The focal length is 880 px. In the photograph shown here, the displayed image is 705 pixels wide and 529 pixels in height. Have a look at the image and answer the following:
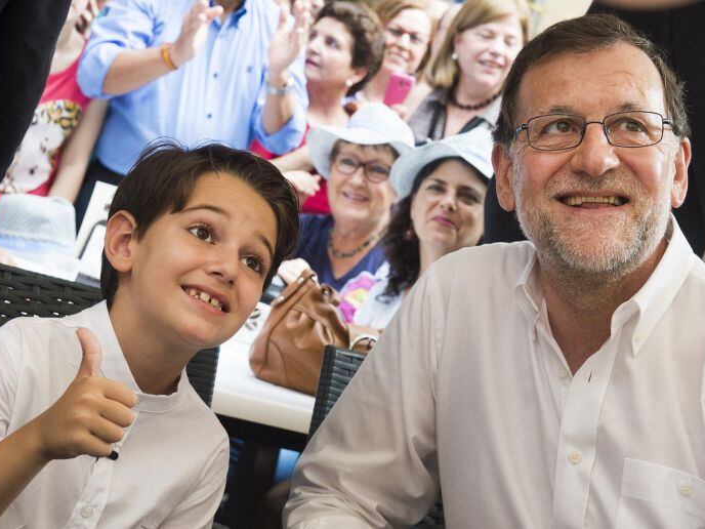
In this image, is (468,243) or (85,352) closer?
(85,352)

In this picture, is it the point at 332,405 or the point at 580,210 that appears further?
the point at 332,405

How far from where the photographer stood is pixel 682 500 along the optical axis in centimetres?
123

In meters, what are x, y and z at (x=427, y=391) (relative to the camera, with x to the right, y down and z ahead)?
(0.13, 0.22, 1.50)

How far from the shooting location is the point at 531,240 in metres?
1.44

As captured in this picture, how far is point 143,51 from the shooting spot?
3177 mm

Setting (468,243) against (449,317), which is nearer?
(449,317)

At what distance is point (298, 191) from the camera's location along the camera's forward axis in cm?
324

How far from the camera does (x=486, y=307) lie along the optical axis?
150 cm

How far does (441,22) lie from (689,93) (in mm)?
1460

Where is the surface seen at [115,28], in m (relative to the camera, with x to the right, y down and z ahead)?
(-0.84, -0.84, 3.13)

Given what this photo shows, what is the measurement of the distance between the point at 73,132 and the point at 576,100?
2.19 m

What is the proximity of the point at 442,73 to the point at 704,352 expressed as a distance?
2.27 metres

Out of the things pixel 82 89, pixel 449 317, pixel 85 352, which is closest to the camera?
pixel 85 352

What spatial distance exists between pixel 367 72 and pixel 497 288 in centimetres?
201

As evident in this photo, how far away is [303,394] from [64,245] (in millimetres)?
1190

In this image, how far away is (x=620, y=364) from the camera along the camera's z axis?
4.33 feet

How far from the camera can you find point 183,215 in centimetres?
139

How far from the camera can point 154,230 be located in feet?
4.59

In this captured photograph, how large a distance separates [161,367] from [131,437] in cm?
12

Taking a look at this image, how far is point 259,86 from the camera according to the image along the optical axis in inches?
129

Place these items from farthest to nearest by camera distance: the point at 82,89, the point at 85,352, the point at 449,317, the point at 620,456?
1. the point at 82,89
2. the point at 449,317
3. the point at 620,456
4. the point at 85,352

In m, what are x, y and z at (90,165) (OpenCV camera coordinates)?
(-0.93, -0.35, 3.12)
